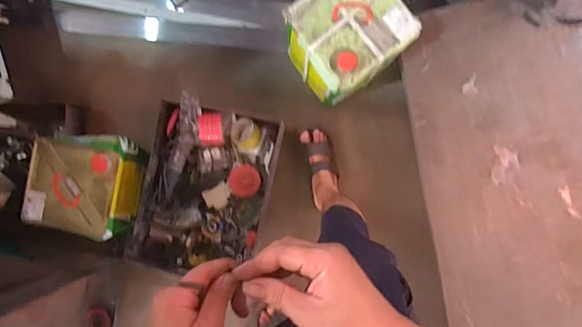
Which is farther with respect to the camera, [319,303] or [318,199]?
[318,199]

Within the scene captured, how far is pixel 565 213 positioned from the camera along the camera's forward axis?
1174 millimetres

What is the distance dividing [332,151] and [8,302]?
99.9 centimetres

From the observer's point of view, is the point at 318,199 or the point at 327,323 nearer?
the point at 327,323

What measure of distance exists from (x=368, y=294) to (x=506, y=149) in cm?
97.6

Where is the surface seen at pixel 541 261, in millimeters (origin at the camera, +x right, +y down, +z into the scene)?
(653, 262, 1177)

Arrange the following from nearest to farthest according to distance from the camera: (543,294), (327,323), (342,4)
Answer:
(327,323) < (342,4) < (543,294)

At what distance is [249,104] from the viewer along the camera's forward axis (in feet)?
4.27

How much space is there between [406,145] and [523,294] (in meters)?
0.51

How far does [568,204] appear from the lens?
1171 mm

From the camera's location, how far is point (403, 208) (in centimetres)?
133.2

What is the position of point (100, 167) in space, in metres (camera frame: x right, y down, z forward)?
(-0.497, 0.010, 1.039)

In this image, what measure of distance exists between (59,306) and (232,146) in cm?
67.2

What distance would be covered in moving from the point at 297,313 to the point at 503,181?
0.99 meters

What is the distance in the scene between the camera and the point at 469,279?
46.10 inches

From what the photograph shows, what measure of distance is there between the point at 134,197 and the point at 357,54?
822 mm

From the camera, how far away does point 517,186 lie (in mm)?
1179

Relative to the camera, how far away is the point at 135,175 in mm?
1319

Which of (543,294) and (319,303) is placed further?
(543,294)

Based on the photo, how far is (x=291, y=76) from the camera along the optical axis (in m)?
1.38

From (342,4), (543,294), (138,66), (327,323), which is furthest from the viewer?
(138,66)

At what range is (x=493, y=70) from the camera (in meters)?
1.20

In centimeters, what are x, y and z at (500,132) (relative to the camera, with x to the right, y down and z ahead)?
(54.6, -8.0, 118.0)
